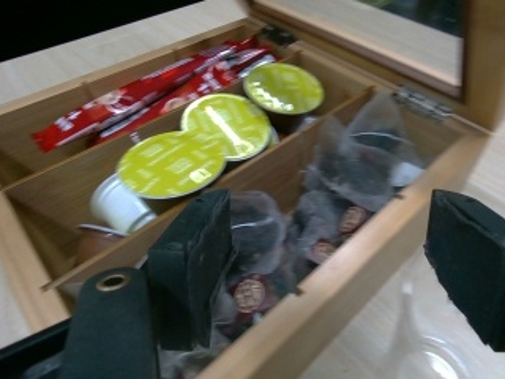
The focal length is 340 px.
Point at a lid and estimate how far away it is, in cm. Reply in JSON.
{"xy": [172, 163], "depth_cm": 17.0}
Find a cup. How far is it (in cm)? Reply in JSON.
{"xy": [119, 207], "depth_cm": 19.1}
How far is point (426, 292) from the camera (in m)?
0.214
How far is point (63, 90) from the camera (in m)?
0.224
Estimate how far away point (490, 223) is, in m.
0.076
